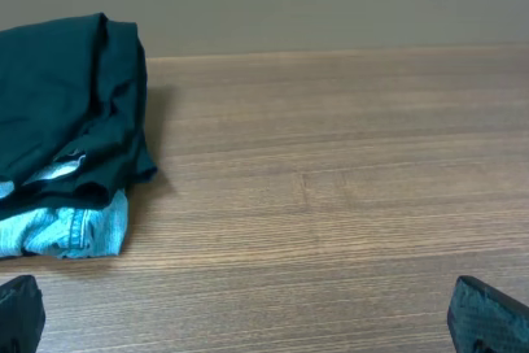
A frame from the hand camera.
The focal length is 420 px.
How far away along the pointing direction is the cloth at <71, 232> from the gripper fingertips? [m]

0.163

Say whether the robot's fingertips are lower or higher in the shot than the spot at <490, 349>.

Higher

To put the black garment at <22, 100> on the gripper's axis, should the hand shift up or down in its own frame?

down

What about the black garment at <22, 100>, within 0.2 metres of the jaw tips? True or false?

False

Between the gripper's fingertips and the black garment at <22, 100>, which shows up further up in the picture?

The black garment at <22, 100>

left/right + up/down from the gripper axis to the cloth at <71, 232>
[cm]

left 12.3 / down 10.8

